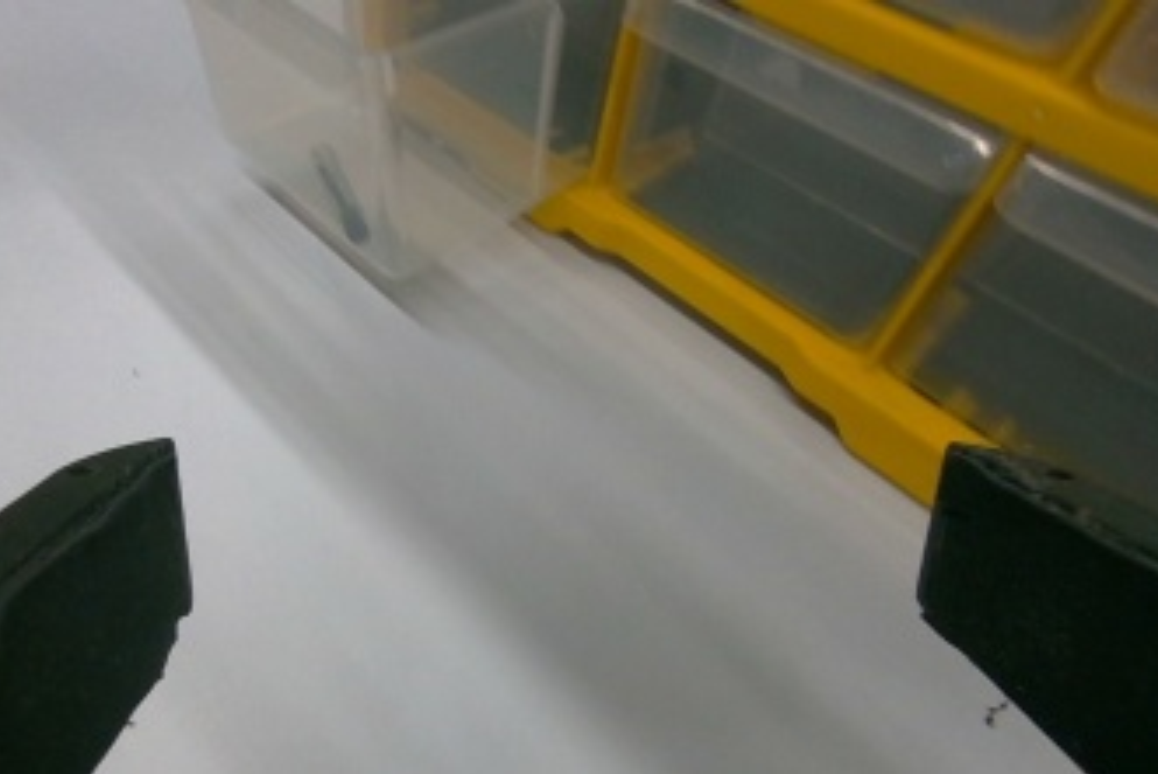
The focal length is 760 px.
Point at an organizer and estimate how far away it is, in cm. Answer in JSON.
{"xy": [802, 166], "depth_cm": 22.9}
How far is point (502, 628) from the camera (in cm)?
20.8
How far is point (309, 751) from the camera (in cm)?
18.4
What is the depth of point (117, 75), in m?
0.37
